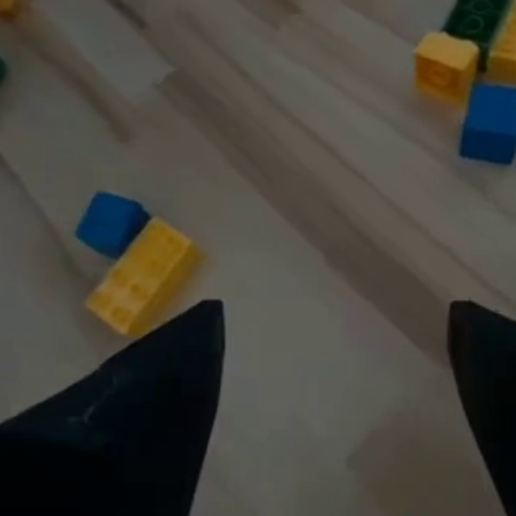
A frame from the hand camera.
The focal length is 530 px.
Input: Suppose the yellow brick at (446, 54) is rotated so it points at the small yellow block at (152, 268). Does it then point left or right in the camera's view?
Output: left
Input: Suppose an object were set at the exact midpoint of the yellow brick at (446, 54) and the small yellow block at (152, 268). Would it show up right of the yellow brick at (446, 54) in the image?
Output: no
Input: When the blue cube at (490, 137) is dragged toward the photo's centre, which side of it leads, left or right?
Output: left
